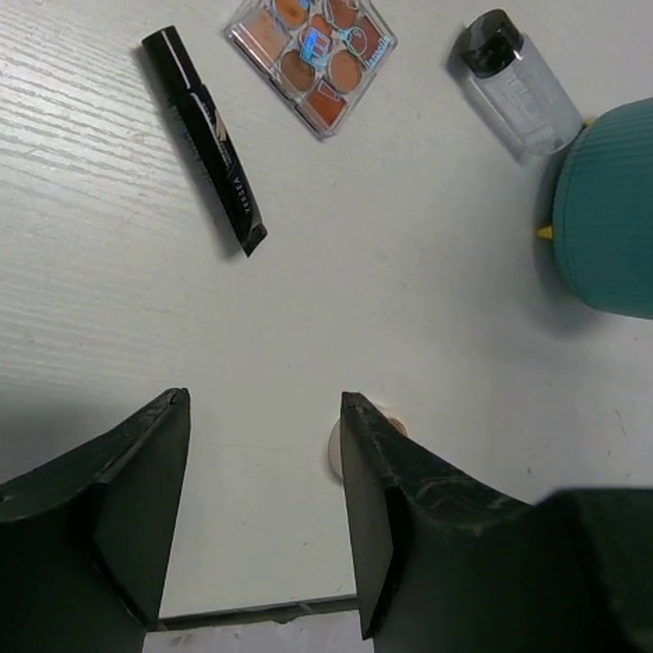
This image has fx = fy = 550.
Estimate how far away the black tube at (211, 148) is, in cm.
22.7
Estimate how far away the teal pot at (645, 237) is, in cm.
34.6
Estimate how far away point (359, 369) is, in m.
0.319
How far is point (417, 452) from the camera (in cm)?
9.9
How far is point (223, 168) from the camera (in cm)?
23.7
